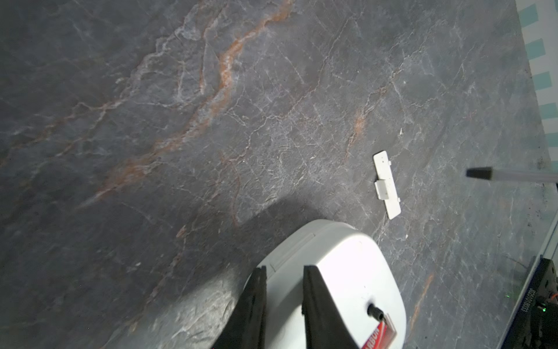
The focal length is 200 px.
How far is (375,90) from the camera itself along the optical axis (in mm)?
176

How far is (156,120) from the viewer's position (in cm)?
10.6

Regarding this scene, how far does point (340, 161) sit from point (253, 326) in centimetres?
12.0

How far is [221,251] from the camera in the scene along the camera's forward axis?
11.7 centimetres

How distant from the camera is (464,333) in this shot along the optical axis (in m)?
0.22

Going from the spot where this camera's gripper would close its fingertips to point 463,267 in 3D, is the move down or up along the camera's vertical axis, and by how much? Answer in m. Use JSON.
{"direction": "down", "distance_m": 0.055}

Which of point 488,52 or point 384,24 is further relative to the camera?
point 488,52

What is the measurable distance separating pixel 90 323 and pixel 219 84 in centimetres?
13.1

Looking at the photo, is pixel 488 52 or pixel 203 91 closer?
pixel 203 91

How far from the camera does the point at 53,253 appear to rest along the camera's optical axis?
0.288ft

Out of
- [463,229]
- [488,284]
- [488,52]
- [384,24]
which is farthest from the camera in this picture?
[488,52]

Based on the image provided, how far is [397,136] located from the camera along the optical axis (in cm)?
18.5

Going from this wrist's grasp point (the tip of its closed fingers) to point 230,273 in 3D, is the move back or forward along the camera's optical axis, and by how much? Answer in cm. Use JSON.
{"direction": "forward", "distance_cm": 2.4}

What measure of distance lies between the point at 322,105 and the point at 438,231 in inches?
7.21

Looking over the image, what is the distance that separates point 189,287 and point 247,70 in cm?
12.7

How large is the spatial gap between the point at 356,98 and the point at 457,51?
18.3 cm

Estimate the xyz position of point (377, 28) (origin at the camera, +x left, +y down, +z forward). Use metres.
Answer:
(-0.088, -0.121, 0.180)

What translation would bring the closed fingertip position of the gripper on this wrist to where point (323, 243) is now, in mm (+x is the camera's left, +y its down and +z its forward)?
(-23, -11, 14)

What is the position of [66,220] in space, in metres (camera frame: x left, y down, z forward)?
(0.099, 0.022, 0.090)

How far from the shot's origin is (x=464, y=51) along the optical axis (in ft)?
0.80

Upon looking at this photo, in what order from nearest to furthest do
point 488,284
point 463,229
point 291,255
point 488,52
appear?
point 291,255 < point 463,229 < point 488,284 < point 488,52

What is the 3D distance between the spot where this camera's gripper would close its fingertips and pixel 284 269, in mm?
9

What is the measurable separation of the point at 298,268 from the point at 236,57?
0.406 feet

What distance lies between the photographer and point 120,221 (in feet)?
0.32

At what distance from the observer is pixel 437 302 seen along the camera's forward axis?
0.666 ft

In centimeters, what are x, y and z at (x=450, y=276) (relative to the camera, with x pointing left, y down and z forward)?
(-18.6, 11.0, 21.4)
